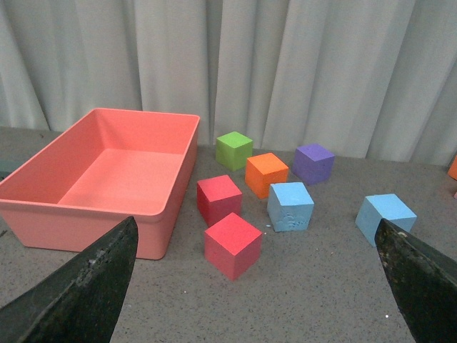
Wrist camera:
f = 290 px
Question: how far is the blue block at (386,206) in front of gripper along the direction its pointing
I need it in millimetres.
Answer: 299 mm along the approach axis.

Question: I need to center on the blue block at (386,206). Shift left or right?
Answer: It's right for the blue block at (386,206).

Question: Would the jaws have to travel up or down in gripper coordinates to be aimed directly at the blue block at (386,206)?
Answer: Move the gripper down.

